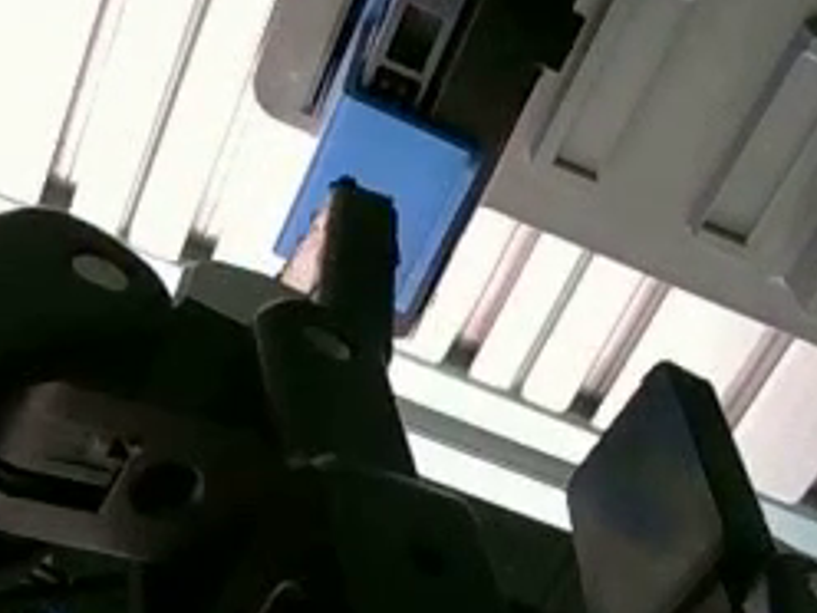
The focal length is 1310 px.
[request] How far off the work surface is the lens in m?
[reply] 0.325 m.
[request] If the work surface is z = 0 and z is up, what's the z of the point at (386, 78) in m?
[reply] 0.149 m.
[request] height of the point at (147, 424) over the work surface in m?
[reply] 0.238 m.
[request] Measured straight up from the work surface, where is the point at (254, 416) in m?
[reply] 0.231 m.
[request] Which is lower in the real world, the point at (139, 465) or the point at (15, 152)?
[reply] The point at (15, 152).
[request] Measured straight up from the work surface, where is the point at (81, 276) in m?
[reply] 0.229 m.
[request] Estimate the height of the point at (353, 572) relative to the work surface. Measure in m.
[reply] 0.259 m.
